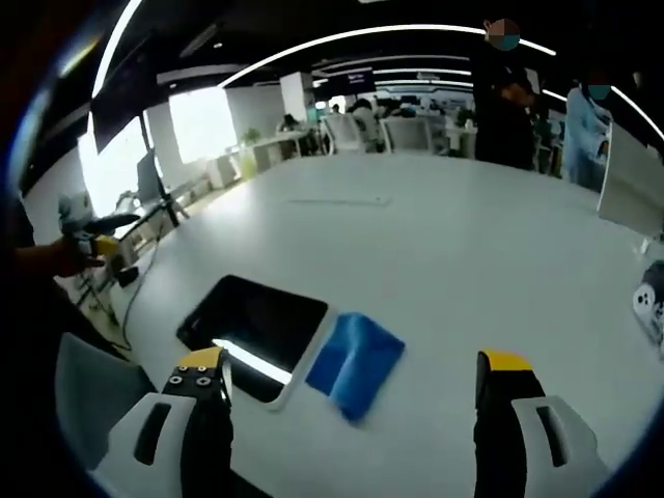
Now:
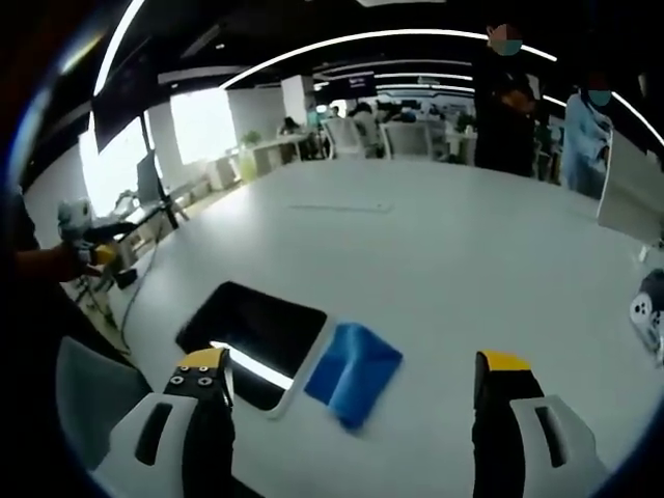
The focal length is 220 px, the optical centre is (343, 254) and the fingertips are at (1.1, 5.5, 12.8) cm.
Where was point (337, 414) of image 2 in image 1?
[339, 404]
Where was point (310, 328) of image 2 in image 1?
[311, 319]
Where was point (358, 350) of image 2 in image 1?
[360, 340]
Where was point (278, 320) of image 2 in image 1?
[279, 312]
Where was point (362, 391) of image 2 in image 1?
[364, 381]
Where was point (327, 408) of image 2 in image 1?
[328, 398]
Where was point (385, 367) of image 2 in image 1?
[387, 357]
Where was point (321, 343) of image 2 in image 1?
[321, 334]
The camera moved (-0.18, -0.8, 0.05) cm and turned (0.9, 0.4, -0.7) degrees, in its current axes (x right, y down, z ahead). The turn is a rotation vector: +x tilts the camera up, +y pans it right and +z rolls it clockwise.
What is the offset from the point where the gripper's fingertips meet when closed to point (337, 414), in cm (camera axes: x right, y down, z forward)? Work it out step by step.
Same point in image 1: (339, 404)
Lens distortion: too large to triangulate
Estimated depth ≈ 16.6 cm
Right of the camera ≈ -0.6 cm
Down from the camera ≈ 15.1 cm
Offset = (right, down, depth) - fingertips = (-0.6, 15.1, 16.6) - (1.1, 5.5, 12.8) = (-1.7, 9.6, 3.8) cm
Between the fingers? no
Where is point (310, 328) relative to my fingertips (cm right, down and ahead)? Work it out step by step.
Same point in image 1: (311, 319)
Lens distortion: small
With the camera's turn undone = (311, 319) rotated by (-0.9, -0.4, 0.7) degrees = (308, 322)
Disparity in y = 322 - 328 = -6 px, too small to triangulate
Estimated depth ≈ 27.4 cm
Right of the camera ≈ -4.3 cm
Down from the camera ≈ 9.7 cm
Offset = (right, down, depth) - fingertips = (-4.3, 9.7, 27.4) - (1.1, 5.5, 12.8) = (-5.4, 4.2, 14.6) cm
Between the fingers? no
